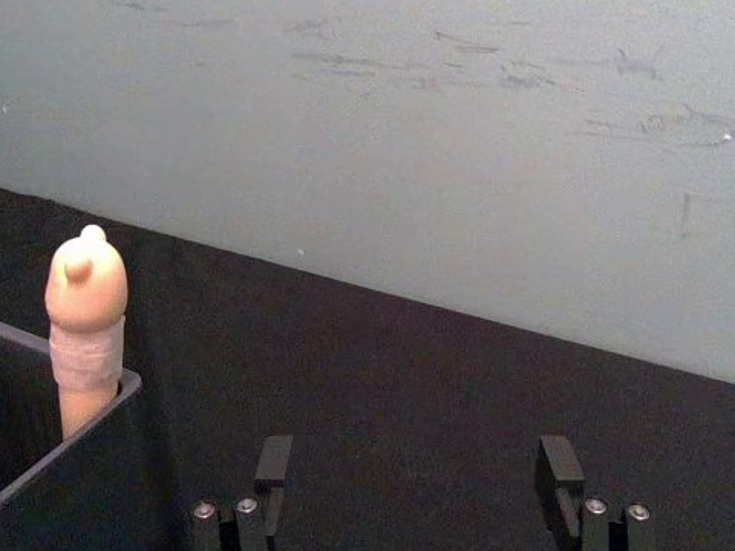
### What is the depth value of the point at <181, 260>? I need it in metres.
0.459 m.

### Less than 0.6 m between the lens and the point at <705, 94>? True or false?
True.

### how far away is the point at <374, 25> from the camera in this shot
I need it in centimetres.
37.3 cm.

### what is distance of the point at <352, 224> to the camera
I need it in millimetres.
441 mm.

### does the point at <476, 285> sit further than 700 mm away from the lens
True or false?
False.

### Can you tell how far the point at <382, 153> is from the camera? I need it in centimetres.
40.9 cm.

